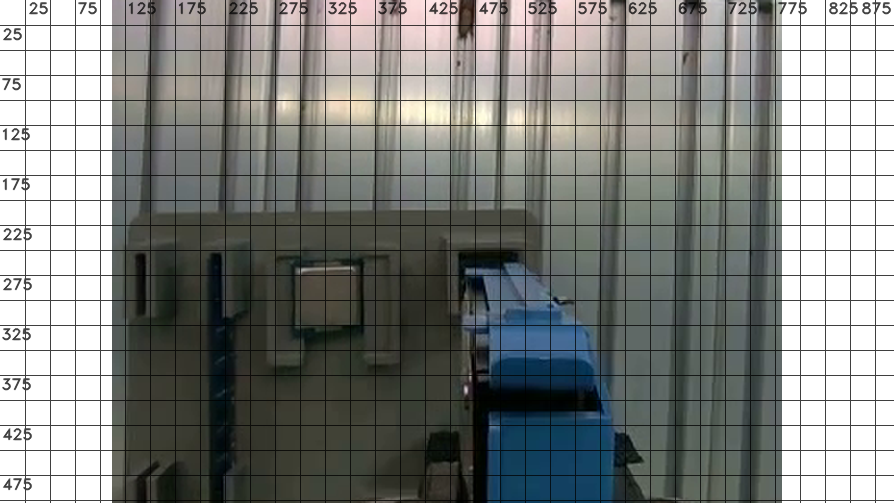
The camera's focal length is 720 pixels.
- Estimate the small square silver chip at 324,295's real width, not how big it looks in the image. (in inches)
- About 1.3 inches
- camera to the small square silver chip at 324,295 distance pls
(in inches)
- About 13.8 inches
